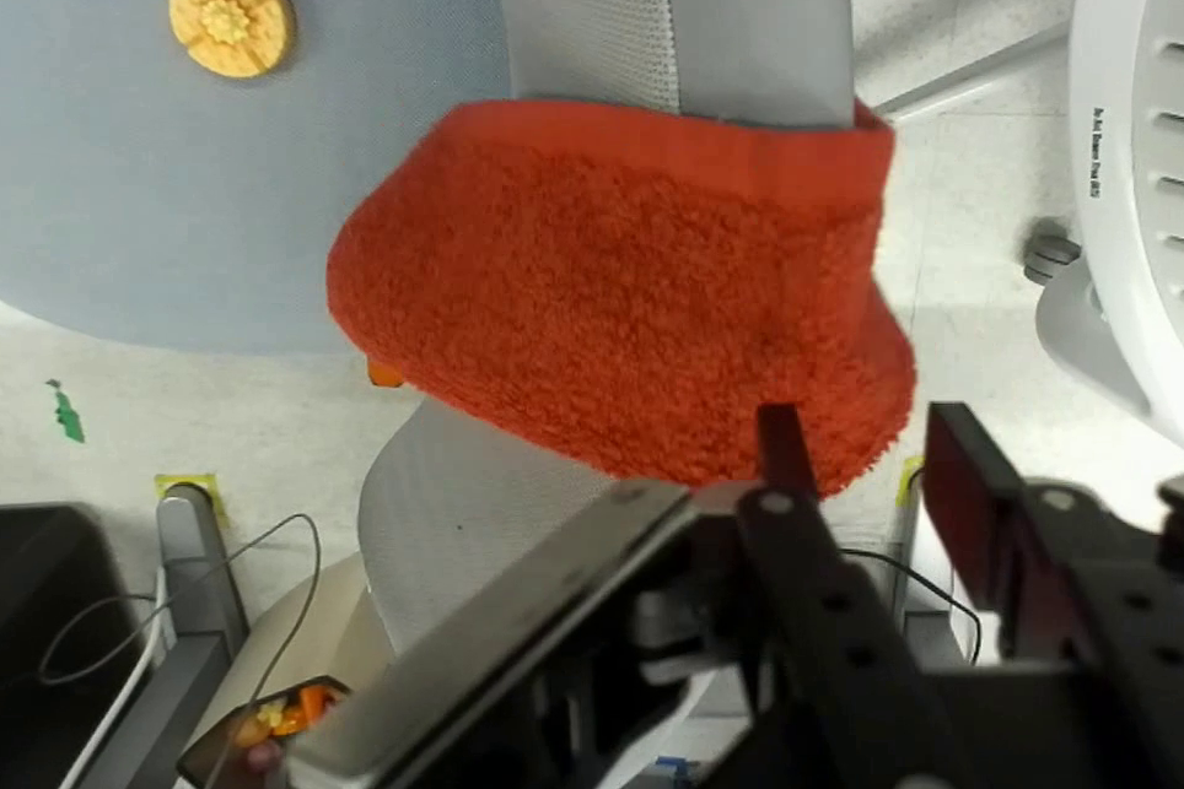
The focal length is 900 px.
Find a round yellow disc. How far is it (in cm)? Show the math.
Position in the image: (231, 19)
Edges: (170, 19), (294, 19)
Apparent span = 294 - 170 = 124 px
Real span ~ 8.1 cm
Depth = focal length * real span / apparent span = 900 * 8.1 / 124 = 58.8 cm
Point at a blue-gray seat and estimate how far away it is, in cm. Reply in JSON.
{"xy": [154, 226], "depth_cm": 66.7}
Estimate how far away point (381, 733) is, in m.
0.084
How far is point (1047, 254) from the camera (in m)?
1.150
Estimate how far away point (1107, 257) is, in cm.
57.4
